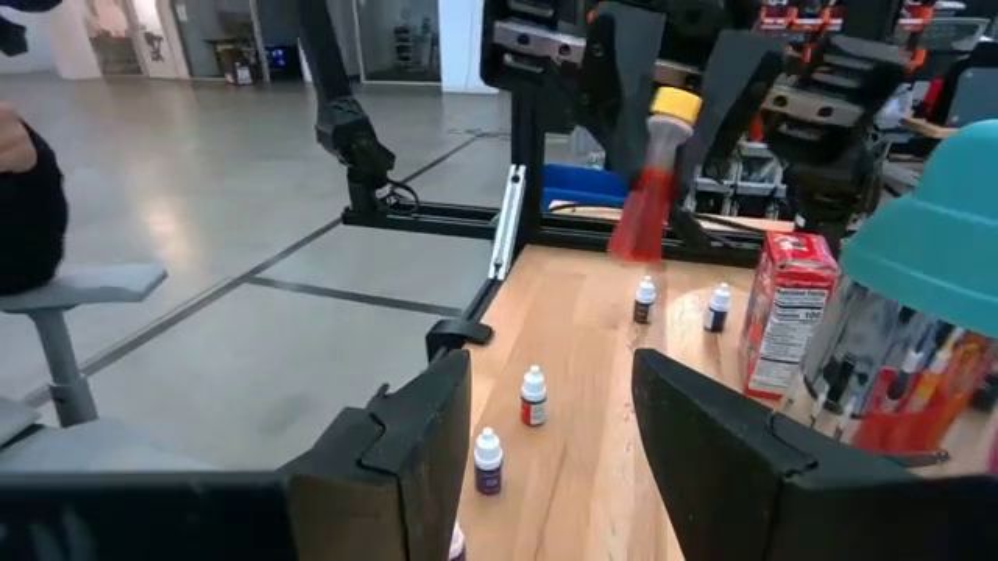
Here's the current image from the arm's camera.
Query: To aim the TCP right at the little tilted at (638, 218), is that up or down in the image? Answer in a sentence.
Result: In the camera picture, the vertical way to aim at the little tilted at (638, 218) is up.
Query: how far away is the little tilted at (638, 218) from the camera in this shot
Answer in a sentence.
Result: As far as I can tell, the little tilted at (638, 218) is 18.8 cm from the camera.
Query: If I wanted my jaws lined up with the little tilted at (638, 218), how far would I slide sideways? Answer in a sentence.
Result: The lateral offset of the little tilted at (638, 218) from the gripper fingertips is 4.0 cm right.
